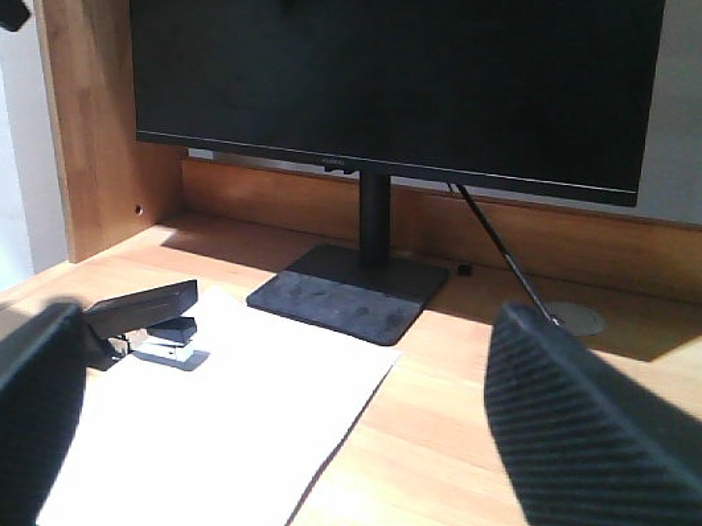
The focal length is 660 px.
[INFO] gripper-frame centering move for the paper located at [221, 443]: left by 4.6 centimetres, down by 28.1 centimetres
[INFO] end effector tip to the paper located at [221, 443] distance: 40.3 centimetres
